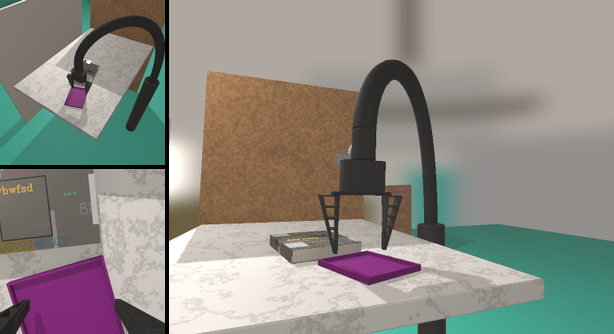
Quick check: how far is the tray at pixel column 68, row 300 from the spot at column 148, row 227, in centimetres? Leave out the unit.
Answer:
12.1
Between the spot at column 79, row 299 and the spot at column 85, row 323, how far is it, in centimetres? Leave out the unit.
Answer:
3.0
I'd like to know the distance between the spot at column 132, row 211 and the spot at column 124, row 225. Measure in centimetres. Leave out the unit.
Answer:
1.8
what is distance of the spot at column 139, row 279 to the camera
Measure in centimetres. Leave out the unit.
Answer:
18.3
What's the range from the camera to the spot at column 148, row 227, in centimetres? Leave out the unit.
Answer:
17.9
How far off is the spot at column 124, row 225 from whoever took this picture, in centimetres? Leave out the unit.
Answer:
17.8
